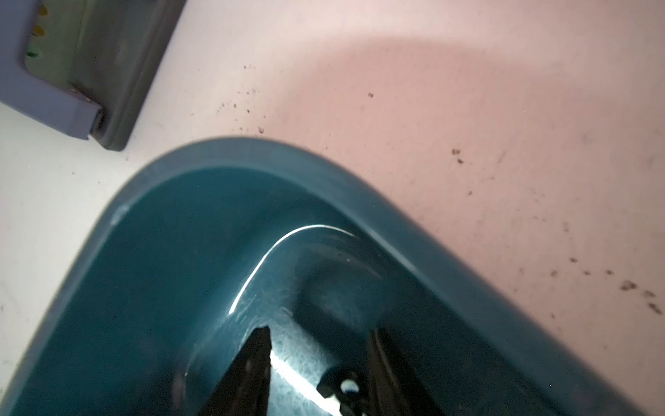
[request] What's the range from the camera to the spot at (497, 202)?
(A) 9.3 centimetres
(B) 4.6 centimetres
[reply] A
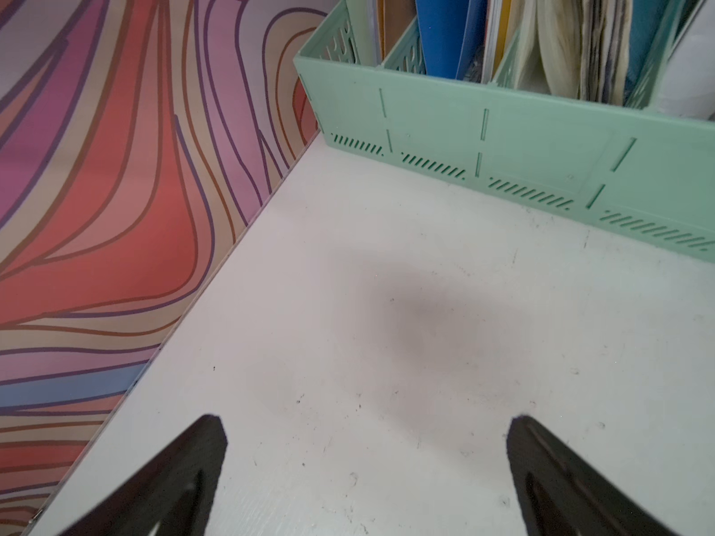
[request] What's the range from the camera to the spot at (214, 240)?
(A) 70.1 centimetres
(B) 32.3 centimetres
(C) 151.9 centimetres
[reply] B
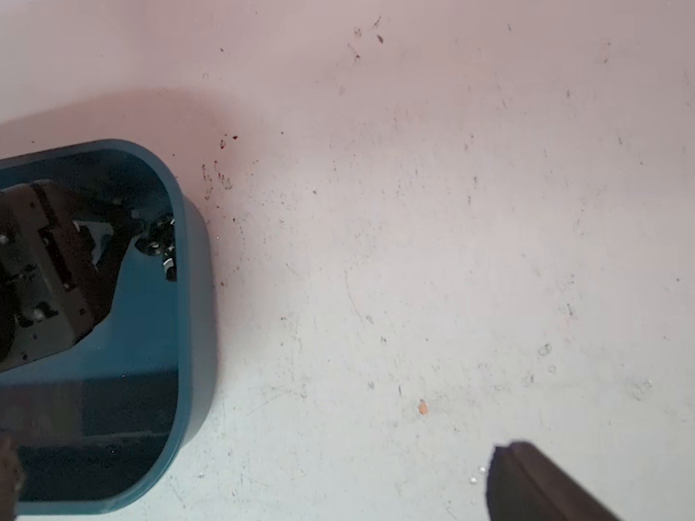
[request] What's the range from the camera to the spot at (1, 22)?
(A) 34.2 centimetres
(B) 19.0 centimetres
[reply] A
